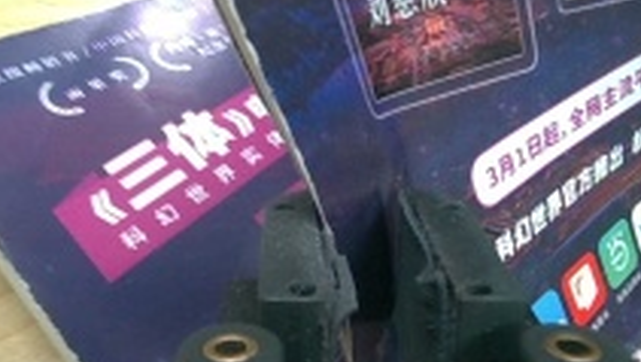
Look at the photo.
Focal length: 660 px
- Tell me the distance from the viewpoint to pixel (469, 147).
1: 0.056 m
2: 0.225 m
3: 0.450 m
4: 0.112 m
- 4
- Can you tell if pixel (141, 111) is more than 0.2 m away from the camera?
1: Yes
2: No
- 2
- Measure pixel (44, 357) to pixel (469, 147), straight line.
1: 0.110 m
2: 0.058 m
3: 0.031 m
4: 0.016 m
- 1
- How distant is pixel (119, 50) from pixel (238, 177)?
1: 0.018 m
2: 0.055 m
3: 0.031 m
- 2
